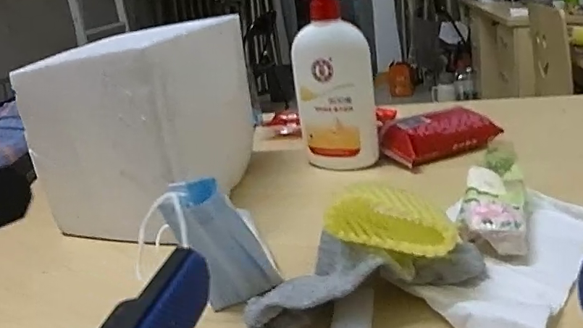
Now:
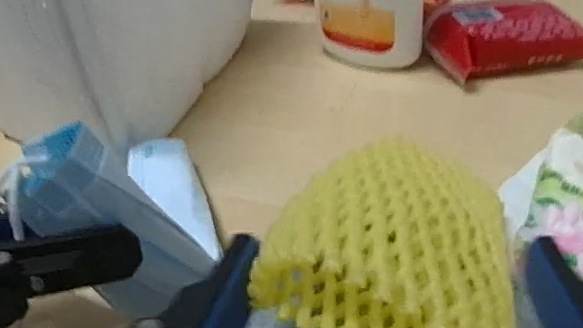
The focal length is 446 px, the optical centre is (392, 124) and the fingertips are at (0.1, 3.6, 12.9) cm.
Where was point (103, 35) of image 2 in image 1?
[180, 143]
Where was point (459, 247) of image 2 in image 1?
[424, 204]
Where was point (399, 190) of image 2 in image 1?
[388, 188]
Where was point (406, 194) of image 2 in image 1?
[392, 190]
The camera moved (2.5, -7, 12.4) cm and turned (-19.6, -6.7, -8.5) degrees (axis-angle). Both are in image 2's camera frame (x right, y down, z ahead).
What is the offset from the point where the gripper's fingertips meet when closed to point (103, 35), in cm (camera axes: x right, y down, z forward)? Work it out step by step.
Same point in image 1: (180, 143)
Lens distortion: too large to triangulate
Depth: about 17.9 cm
Right of the camera: about -14.0 cm
Down from the camera: about -4.3 cm
Offset = (right, down, depth) - fingertips = (-14.0, -4.3, 17.9) - (0.1, 3.6, 12.9) = (-14.1, -7.9, 5.0) cm
Between the fingers? no
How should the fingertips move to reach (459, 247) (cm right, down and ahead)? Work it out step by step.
Same point in image 1: (424, 204)
Lens distortion: small
Corrected for the turn = (424, 204) rotated by (19.6, 6.7, 8.5) degrees = (476, 58)
Shift in y = 58 - 247 = -189 px
Pixels from centre = 58 - 124 = -66 px
Depth = (focal length * move down - pixels from centre * move ahead) / shift = (446 * (-7) - (-66) * 12.4) / (-189) = (-3122 - (-818.4)) / (-189) = -2303.6 / (-189) = 12.2 cm
Right of the camera: about 1.9 cm
Down from the camera: about 3.5 cm
Offset = (right, down, depth) - fingertips = (1.9, 3.5, 12.2) - (0.1, 3.6, 12.9) = (1.8, -0.1, -0.7) cm
Between the fingers? yes
